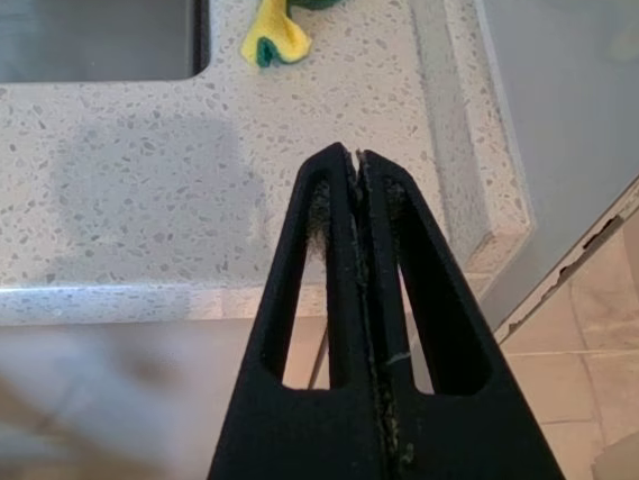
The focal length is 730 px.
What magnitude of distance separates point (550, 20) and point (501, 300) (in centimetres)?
11.8

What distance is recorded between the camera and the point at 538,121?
0.27m

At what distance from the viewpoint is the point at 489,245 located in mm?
284

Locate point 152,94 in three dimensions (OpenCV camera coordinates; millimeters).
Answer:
(-77, -66, 325)

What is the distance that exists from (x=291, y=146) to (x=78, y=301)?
112 mm

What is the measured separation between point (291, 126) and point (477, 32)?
0.296 ft

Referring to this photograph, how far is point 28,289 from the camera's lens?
0.919 feet

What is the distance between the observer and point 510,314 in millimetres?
302

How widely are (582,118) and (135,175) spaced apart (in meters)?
0.18

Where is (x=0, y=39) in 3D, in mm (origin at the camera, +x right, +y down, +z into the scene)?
(-270, -169, 593)

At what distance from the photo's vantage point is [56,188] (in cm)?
30.0

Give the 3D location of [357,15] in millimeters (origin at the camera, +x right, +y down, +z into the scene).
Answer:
(19, -112, 359)

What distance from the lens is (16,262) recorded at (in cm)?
28.4

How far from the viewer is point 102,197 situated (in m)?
0.30

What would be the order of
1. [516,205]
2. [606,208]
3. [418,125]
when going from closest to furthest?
1. [606,208]
2. [516,205]
3. [418,125]

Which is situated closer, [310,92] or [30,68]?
[310,92]

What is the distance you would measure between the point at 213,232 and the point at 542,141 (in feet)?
0.44

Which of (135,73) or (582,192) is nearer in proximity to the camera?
(582,192)

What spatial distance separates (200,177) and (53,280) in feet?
0.24

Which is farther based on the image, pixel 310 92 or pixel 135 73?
pixel 135 73

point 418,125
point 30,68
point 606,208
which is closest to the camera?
point 606,208

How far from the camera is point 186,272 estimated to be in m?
0.29

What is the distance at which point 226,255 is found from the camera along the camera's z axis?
295 millimetres
